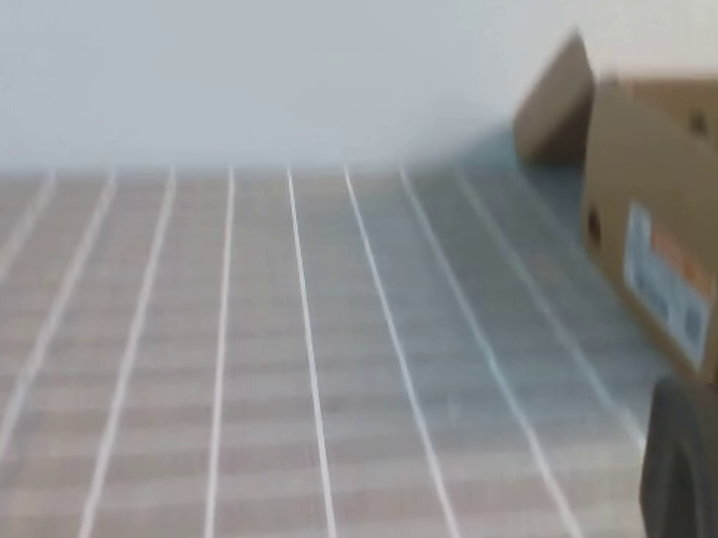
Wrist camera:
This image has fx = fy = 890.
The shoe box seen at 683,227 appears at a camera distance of 0.450 m.
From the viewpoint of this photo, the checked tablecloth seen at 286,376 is 0.467 m away.
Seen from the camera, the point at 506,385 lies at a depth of 0.458 m.
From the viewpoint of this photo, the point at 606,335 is 0.505 m away.
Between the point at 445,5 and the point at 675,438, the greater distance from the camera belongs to the point at 445,5.
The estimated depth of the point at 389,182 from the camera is 0.743 m.
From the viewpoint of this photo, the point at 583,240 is 0.606 m away.
